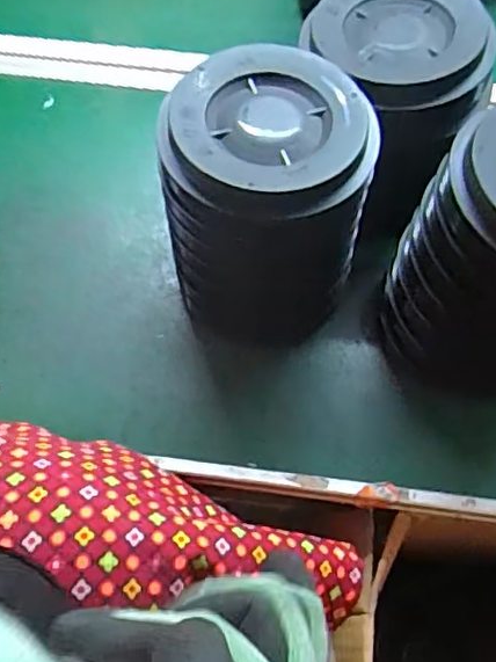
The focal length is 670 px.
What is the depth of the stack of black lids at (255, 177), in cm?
43.1
